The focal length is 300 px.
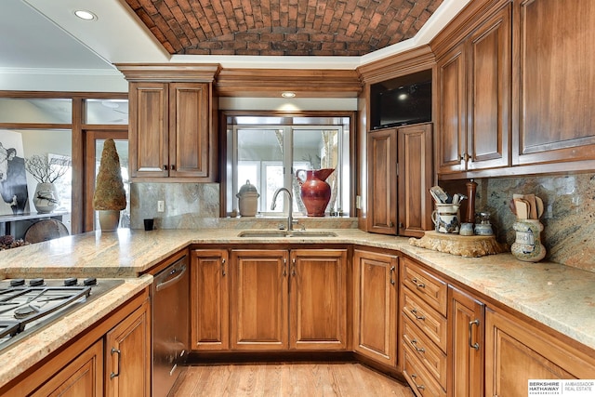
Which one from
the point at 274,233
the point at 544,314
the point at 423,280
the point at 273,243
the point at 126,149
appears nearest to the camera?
the point at 544,314

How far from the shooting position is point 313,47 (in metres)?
2.73

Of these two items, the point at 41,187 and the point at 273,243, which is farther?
the point at 41,187

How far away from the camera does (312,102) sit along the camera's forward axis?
3025 millimetres

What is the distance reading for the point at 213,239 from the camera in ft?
7.71

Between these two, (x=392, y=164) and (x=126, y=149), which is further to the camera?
(x=126, y=149)

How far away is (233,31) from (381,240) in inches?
85.1

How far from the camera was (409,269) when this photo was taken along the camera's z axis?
1.97 metres

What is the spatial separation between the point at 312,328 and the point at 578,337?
1.79 metres

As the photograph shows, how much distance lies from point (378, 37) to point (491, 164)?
1540 mm

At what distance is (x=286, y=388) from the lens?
210cm

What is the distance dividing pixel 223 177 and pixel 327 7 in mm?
1732

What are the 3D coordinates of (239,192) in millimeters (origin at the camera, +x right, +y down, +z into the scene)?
(-604, -58, 3146)

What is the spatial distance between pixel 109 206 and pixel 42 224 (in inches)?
75.4

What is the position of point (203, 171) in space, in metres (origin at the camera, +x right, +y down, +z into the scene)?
(-0.83, -0.24, 2.65)

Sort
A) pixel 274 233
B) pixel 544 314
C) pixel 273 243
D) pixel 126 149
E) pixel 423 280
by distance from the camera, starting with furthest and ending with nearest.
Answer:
pixel 126 149
pixel 274 233
pixel 273 243
pixel 423 280
pixel 544 314

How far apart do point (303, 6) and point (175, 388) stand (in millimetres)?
2960

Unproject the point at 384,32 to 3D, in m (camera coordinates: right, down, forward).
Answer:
(0.71, -1.36, 2.47)

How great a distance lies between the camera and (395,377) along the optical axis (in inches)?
86.4

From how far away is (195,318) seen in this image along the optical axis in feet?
7.62

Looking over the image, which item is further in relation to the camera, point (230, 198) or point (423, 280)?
point (230, 198)

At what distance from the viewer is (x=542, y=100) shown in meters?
1.30

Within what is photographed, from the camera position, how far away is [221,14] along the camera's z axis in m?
2.40
